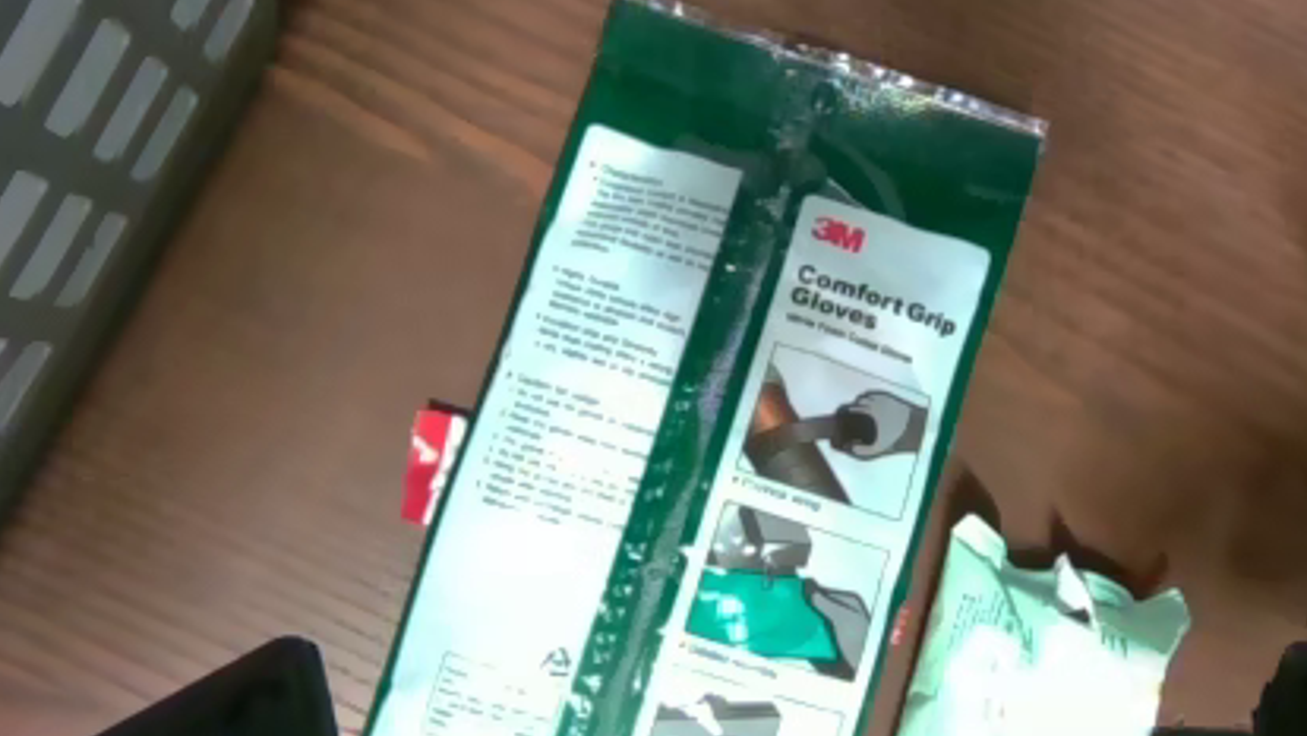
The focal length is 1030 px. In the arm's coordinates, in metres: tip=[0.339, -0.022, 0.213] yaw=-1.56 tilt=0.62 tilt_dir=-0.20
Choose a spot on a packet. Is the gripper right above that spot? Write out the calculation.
Packet: pixel (689, 494)
Where the gripper would land: (679, 561)
Error right in the image ≈ 0.002 m
Error up in the image ≈ 0.019 m
Image right, in the arm's axes = (cos(yaw), sin(yaw)) = (cos(-1.56), sin(-1.56)) = (0.011, -1.000)
Image up, in the arm's axes = (-sin(yaw), cos(yaw)) = (1.000, 0.011)
Move = error right × image right + error up × image up = 0.002 × (0.011, -1.000) + 0.019 × (1.000, 0.011) = (0.019, -0.002) m
Target = tip + move = (0.339, -0.022) + (0.019, -0.002) = (0.358, -0.024) m
Length of the move = √(0.019² + (-0.002)²) = 0.019 m
Lined up (within 0.02 m)? 0.019 < 0.02, so yes
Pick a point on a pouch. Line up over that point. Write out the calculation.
Pouch: pixel (1018, 728)
Where the gripper would land: (679, 561)
Error right in the image ≈ 0.097 m
Error up in the image ≈ -0.047 m
Image right, in the arm's axes = (cos(yaw), sin(yaw)) = (cos(-1.56), sin(-1.56)) = (0.011, -1.000)
Image up, in the arm's axes = (-sin(yaw), cos(yaw)) = (1.000, 0.011)
Move = error right × image right + error up × image up = 0.097 × (0.011, -1.000) + (-0.047) × (1.000, 0.011) = (-0.046, -0.098) m
Target = tip + move = (0.339, -0.022) + (-0.046, -0.098) = (0.293, -0.120) m
Length of the move = √((-0.046)² + (-0.098)²) = 0.108 m
Lined up already (within 0.02 m)? 0.108 ≥ 0.02, so no
